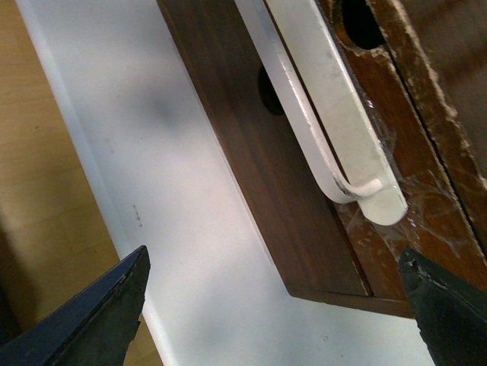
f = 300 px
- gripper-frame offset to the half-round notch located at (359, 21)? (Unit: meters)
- Go 0.054 m to the right, 0.065 m up and 0.110 m forward.
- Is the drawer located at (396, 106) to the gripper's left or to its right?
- My answer: right.
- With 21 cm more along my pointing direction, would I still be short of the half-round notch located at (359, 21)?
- No
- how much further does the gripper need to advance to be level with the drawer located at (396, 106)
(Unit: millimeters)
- 75 mm more.
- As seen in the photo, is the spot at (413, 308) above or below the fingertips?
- In the photo, the spot at (413, 308) is below the fingertips.
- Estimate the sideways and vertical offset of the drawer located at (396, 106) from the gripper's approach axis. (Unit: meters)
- The alignment correction needed for the drawer located at (396, 106) in the gripper's frame is 0.068 m to the right and 0.029 m up.
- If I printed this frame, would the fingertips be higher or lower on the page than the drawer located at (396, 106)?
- In the frame, the fingertips appear lower than the drawer located at (396, 106).
